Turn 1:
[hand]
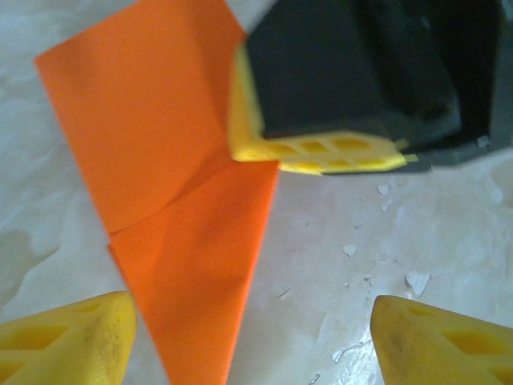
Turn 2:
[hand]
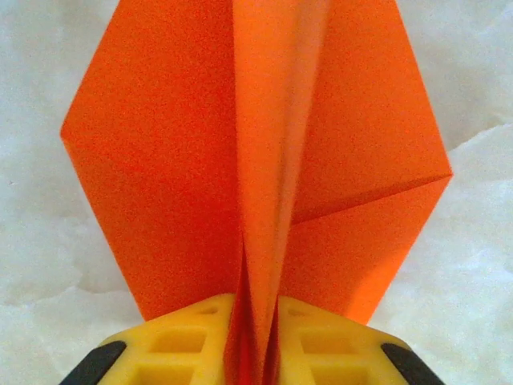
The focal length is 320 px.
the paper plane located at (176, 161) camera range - 3 inches
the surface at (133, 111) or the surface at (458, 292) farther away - the surface at (458, 292)
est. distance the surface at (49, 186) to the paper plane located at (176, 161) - 2 inches
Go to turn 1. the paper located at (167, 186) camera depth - 5 inches
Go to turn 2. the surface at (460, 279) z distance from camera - 4 inches
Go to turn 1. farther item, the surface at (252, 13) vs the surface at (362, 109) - the surface at (252, 13)
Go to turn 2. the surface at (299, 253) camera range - 3 inches
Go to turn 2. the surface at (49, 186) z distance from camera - 4 inches
